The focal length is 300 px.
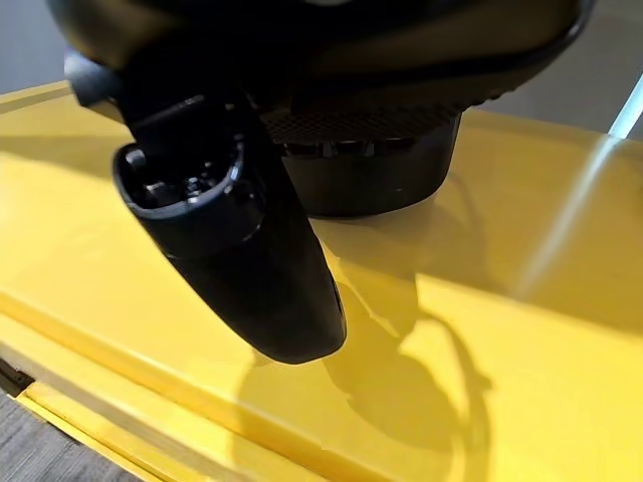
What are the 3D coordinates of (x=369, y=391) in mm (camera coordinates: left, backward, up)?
(-20, -120, -56)

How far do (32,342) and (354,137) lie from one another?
173mm

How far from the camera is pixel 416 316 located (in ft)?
0.481

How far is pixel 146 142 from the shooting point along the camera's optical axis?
5.2 cm

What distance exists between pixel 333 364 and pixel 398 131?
0.095 meters

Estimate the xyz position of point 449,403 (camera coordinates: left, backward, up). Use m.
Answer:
(-0.051, -0.120, -0.061)

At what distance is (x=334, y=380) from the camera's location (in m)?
0.123

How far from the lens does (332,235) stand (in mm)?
190

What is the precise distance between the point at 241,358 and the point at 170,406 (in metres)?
0.031

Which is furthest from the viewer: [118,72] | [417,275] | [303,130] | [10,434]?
[10,434]

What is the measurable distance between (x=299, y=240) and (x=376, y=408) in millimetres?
84

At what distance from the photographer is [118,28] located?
0.043 meters

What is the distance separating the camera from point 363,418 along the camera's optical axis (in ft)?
0.373

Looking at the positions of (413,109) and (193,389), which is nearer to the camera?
(413,109)

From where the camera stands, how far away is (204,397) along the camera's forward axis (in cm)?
12.0

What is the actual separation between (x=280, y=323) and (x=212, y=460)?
0.241ft

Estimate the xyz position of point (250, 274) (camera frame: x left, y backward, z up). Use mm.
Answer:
(14, -60, -5)

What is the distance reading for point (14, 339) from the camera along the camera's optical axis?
0.468 feet

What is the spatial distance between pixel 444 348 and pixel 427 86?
0.115 m

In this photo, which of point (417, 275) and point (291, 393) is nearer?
point (291, 393)

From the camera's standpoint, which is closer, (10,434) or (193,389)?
(193,389)

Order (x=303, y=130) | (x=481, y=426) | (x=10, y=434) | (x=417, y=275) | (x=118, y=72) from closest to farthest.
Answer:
1. (x=118, y=72)
2. (x=303, y=130)
3. (x=481, y=426)
4. (x=417, y=275)
5. (x=10, y=434)

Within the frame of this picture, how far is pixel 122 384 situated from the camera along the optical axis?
0.127m
